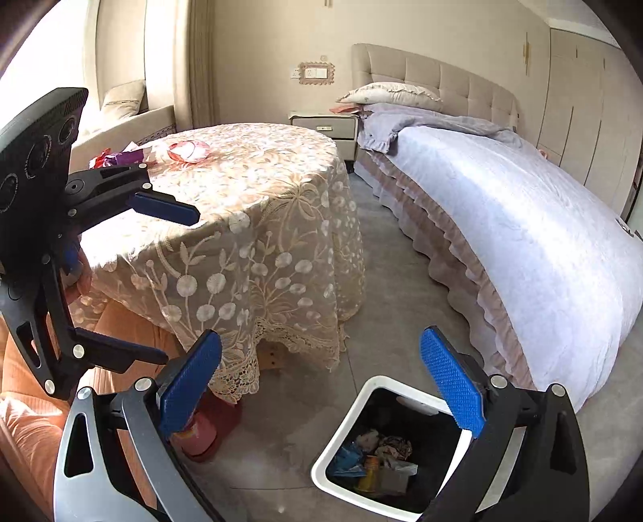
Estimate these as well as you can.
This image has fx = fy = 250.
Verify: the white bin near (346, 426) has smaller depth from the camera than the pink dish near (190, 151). yes
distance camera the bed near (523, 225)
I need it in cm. 45 centimeters.
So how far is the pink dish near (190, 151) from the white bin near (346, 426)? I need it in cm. Just about 51 centimeters.
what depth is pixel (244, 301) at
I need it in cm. The camera is 31 centimeters from pixel (244, 301).
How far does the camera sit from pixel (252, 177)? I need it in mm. Looks like 320 millimeters.
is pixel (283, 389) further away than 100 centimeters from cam no
